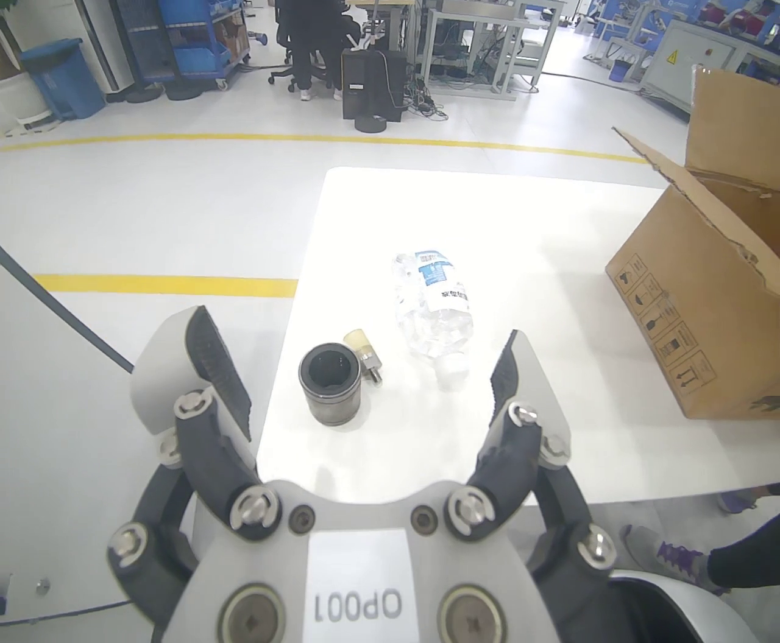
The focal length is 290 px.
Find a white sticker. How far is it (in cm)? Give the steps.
Location: (358, 575)
Endpoints: (306, 585), (413, 585)
Size in the image = 413 - 306 = 107 px
True size ≈ 1.9 cm
Distance from the camera = focal length · true size / size in the image = 290 · 1.9 / 107 = 5.1 cm
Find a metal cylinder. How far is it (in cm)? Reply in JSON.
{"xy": [329, 371], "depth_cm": 26.2}
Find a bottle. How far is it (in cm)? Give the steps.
Location: (431, 302)
Endpoints: (426, 251), (442, 388)
Size in the image = √((442 - 426)² + (388 - 251)²) = 138 px
True size ≈ 15.8 cm
Distance from the camera = focal length · true size / size in the image = 290 · 15.8 / 138 = 33.2 cm
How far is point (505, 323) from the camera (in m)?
0.365
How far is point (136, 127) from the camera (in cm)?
218.7
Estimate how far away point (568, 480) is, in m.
0.076
